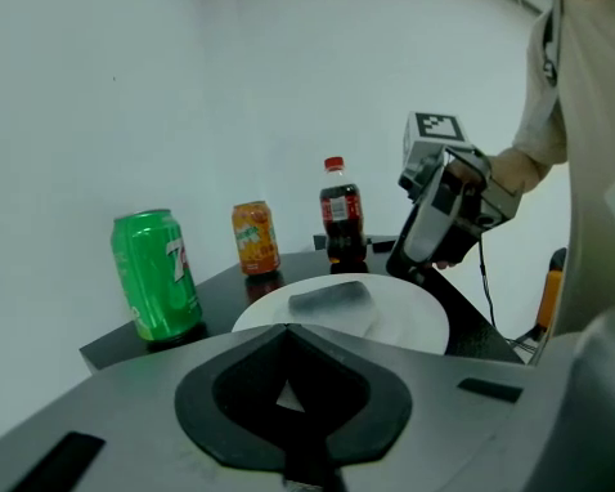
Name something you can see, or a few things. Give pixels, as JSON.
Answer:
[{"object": "plate", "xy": [407, 320]}]

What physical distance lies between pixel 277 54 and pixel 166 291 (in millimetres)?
906

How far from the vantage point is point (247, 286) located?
0.270 metres

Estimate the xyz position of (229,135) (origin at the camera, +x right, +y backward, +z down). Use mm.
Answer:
(-273, -596, -396)

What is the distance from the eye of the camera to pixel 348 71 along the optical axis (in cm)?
61.2

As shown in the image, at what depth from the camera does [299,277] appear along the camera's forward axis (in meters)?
0.277

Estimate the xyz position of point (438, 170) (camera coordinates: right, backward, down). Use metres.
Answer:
(0.137, -0.176, -0.075)

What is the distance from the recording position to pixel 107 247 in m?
0.188

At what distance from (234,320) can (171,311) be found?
0.064 metres

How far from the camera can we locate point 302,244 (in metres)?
0.707

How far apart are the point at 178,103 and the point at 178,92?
4.1cm

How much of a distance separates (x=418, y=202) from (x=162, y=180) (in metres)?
0.448

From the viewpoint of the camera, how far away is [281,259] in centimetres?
37.6

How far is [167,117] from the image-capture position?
1.061ft

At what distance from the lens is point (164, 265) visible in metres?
0.133

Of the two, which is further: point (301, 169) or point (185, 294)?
point (301, 169)

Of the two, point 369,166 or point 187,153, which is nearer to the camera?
point 187,153

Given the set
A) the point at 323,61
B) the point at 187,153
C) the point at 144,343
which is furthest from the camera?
the point at 323,61
